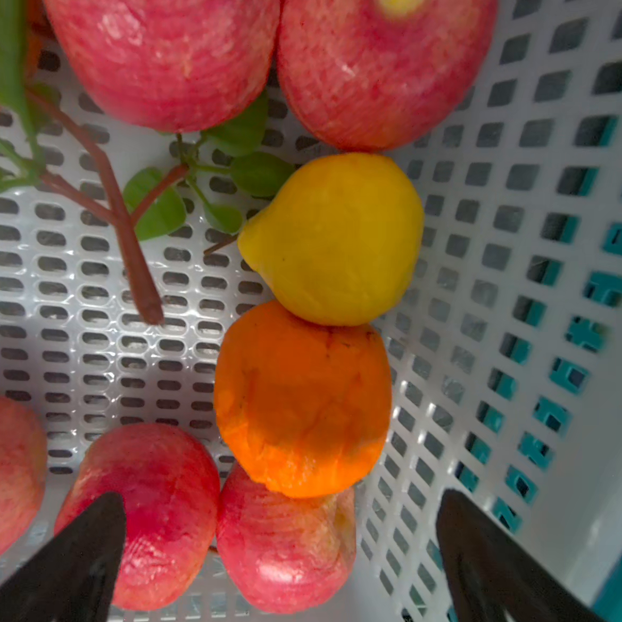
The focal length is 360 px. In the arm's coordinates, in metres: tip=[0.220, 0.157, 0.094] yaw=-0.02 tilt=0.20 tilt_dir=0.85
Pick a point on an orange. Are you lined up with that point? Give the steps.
Orange: at (301, 399)
Where the gripper would land: (270, 467)
Offset right in the picture: about 0.011 m
Offset up in the picture: about 0.019 m
Picture right, in the arm's axes = (cos(yaw), sin(yaw)) = (cos(-0.02), sin(-0.02)) = (1.000, -0.020)
Picture up, in the arm's axes = (-sin(yaw), cos(yaw)) = (0.020, 1.000)
Move = offset right * picture right + offset up * picture up = 0.011 * (1.000, -0.020) + 0.019 * (0.020, 1.000) = (0.011, 0.019) m
New position = tip + move = (0.220, 0.157) + (0.011, 0.019) = (0.231, 0.176) m
Length of the move = sqrt(0.011^2 + 0.019^2) = 0.022 m
Lined up (within 0.02 m)? 0.022 >= 0.02, so no
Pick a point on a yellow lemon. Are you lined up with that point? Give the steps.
Yellow lemon: at (334, 237)
Where the gripper would land: (270, 467)
Offset right in the picture: about 0.021 m
Offset up in the picture: about 0.063 m
Picture right, in the arm's axes = (cos(yaw), sin(yaw)) = (cos(-0.02), sin(-0.02)) = (1.000, -0.020)
Picture up, in the arm's axes = (-sin(yaw), cos(yaw)) = (0.020, 1.000)
Move = offset right * picture right + offset up * picture up = 0.021 * (1.000, -0.020) + 0.063 * (0.020, 1.000) = (0.022, 0.063) m
New position = tip + move = (0.220, 0.157) + (0.022, 0.063) = (0.242, 0.220) m
Length of the move = sqrt(0.022^2 + 0.063^2) = 0.067 m
Lined up (within 0.02 m)? 0.067 >= 0.02, so no
